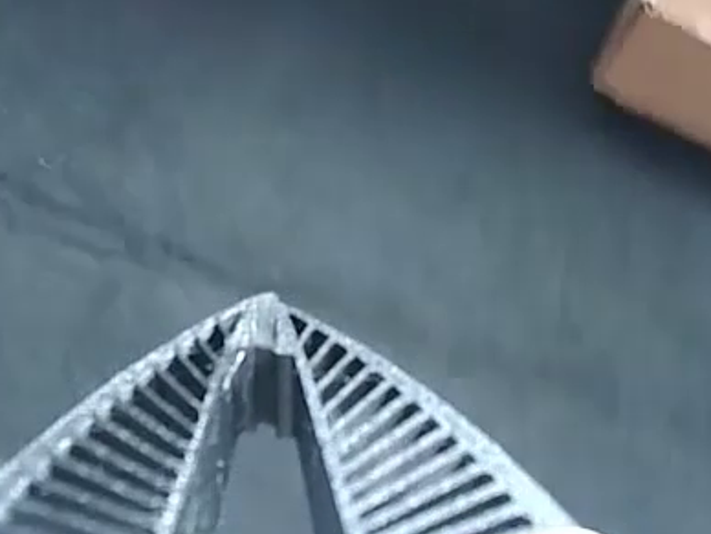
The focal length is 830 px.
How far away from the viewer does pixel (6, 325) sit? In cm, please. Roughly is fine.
20 cm
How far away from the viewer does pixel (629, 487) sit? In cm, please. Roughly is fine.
23 cm
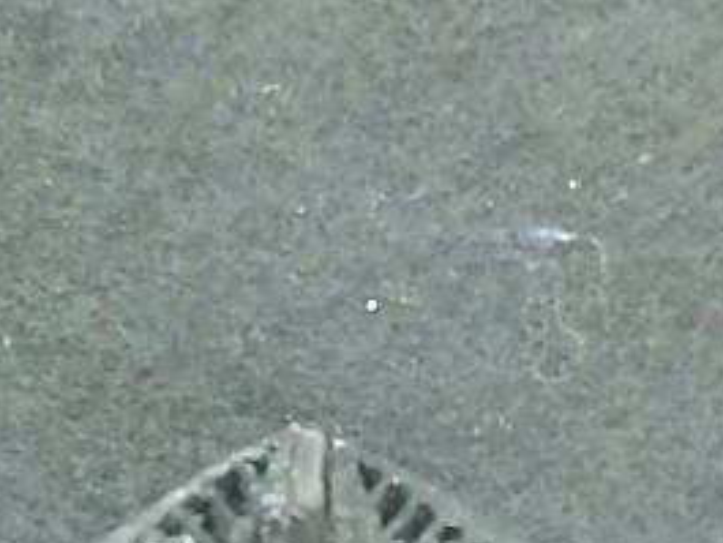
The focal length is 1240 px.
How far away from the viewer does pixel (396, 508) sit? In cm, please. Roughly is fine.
12 cm
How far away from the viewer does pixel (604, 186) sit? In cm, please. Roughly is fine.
15 cm
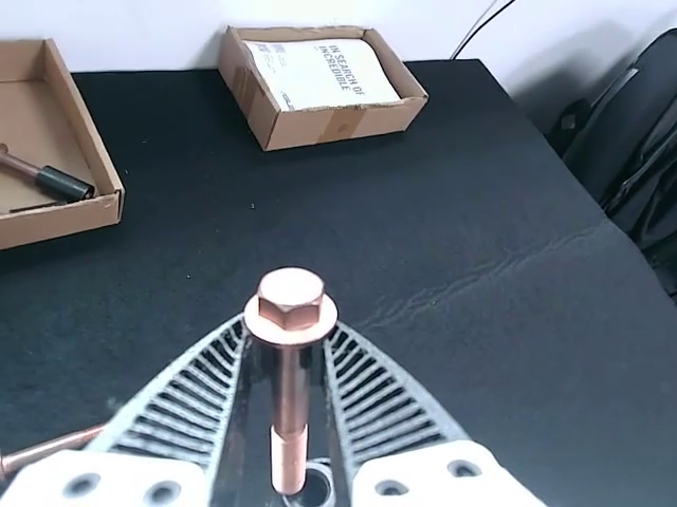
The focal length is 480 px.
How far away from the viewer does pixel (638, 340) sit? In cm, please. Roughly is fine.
55 cm
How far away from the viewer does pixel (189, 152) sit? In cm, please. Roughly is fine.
42 cm
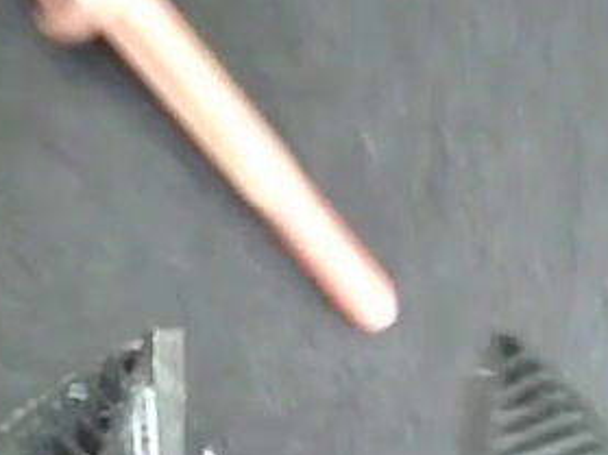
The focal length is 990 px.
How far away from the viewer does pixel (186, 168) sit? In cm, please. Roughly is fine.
14 cm
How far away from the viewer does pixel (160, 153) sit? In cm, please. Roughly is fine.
14 cm
